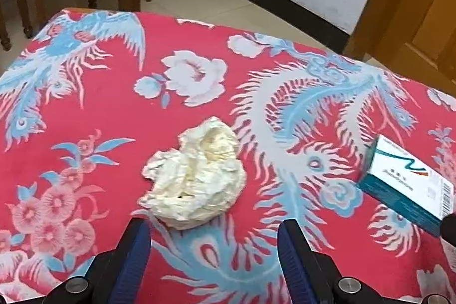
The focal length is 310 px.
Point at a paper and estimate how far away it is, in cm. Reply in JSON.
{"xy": [199, 179], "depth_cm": 14.5}
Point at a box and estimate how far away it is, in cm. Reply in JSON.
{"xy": [393, 177], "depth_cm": 20.3}
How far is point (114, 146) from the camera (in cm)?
20.5
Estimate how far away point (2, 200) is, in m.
0.162
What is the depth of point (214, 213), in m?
0.152
